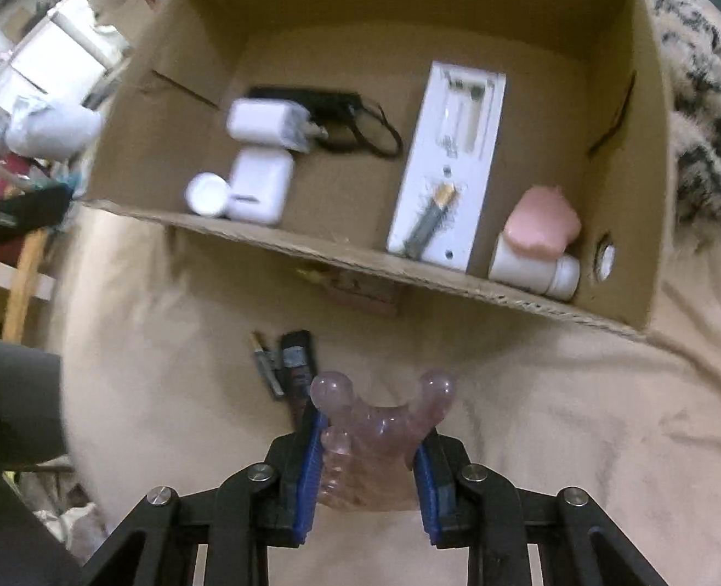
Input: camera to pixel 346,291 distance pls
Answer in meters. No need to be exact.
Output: Approximately 0.20 m.
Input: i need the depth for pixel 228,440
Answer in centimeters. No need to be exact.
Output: Approximately 19 cm.
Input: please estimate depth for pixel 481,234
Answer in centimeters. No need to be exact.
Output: Approximately 18 cm.
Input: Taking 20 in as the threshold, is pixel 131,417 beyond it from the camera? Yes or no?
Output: No.
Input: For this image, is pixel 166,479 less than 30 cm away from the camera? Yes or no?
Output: Yes.
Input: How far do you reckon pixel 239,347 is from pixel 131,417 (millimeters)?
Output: Approximately 121 mm.
